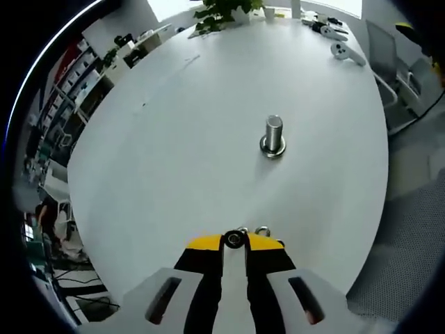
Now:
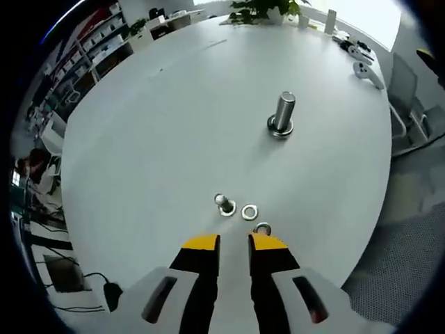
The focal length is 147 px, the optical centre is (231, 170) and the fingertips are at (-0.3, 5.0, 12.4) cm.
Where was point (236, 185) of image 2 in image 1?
[242, 209]
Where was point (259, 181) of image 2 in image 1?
[262, 201]
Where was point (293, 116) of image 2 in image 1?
[283, 133]
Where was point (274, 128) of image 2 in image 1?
[267, 149]
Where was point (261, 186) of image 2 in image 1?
[264, 205]
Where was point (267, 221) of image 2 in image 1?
[267, 227]
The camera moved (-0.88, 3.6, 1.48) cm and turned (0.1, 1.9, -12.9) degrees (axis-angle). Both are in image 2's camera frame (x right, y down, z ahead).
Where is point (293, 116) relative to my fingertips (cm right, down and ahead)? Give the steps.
In image 1: (283, 133)
Lens distortion: too large to triangulate
Depth ≈ 20.3 cm
Right of the camera ≈ 9.6 cm
Down from the camera ≈ -8.3 cm
From the fingertips = (right, down, depth) − fingertips = (9.6, -8.3, 20.3) − (-0.3, 5.0, 12.4) = (9.9, -13.3, 7.9) cm
Is that point where the fingertips would close? no
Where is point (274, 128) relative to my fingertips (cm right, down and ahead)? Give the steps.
In image 1: (267, 149)
Lens distortion: too large to triangulate
Depth ≈ 18.0 cm
Right of the camera ≈ 5.5 cm
Down from the camera ≈ -5.4 cm
From the fingertips = (right, down, depth) − fingertips = (5.5, -5.4, 18.0) − (-0.3, 5.0, 12.4) = (5.8, -10.4, 5.6) cm
Is that point where the fingertips would close? no
